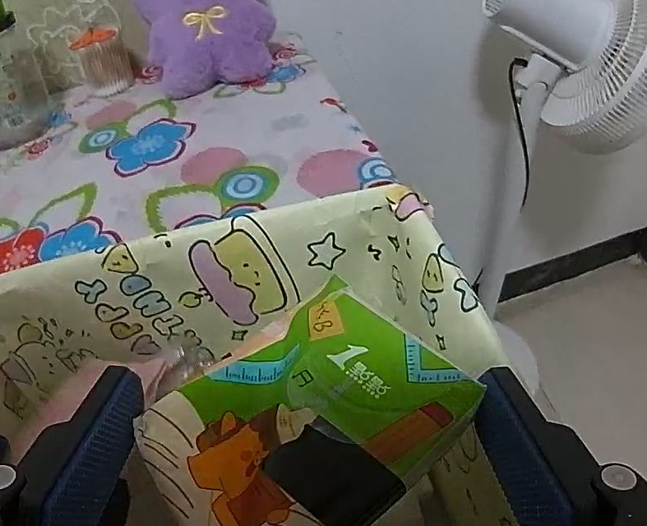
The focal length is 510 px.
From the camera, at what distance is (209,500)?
0.095 metres

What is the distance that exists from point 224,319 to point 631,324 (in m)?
1.187

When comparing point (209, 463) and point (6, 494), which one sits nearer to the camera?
point (6, 494)

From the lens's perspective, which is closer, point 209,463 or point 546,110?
point 209,463

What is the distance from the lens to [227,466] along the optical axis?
3.94 inches

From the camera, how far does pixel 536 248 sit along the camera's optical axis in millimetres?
1050

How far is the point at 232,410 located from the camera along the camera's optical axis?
11.2cm

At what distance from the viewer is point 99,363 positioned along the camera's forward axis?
18.5cm

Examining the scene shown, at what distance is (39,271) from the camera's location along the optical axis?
0.527ft

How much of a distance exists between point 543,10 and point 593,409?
0.808m

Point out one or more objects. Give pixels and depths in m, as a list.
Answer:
- white standing fan (593,47): 0.512 m
- green tissue pack (312,432): 0.102 m

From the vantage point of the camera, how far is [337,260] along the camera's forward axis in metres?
0.181

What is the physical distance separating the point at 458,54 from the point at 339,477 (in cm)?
72.5

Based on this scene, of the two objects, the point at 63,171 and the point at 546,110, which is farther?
the point at 546,110

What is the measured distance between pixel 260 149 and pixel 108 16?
0.339m

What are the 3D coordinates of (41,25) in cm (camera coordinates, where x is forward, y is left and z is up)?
(51.4, 35.4, 29.5)

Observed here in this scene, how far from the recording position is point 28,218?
1.189ft

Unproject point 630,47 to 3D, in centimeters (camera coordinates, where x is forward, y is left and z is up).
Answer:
(45.9, -35.0, 23.9)
